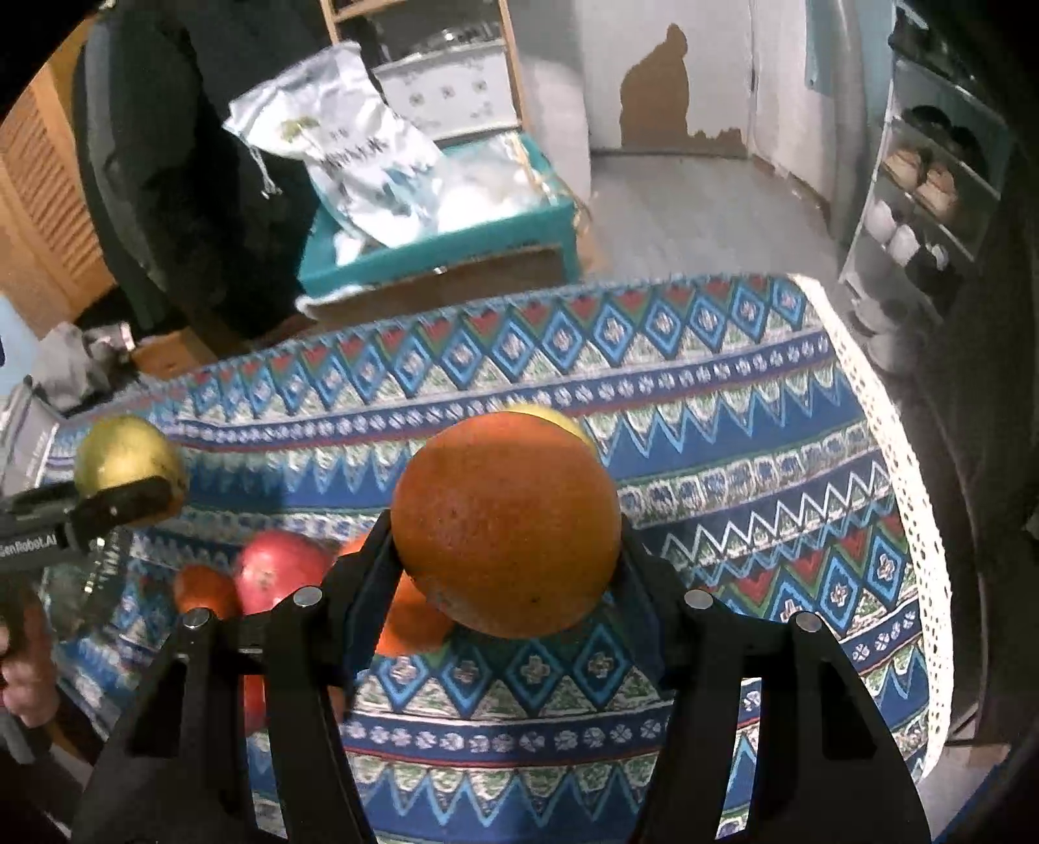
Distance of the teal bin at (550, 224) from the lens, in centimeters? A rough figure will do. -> 43 cm
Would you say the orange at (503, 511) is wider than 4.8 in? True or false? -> False
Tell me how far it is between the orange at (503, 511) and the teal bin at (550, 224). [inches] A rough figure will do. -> 17 in
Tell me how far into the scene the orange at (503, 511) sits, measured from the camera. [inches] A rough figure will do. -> 3 in
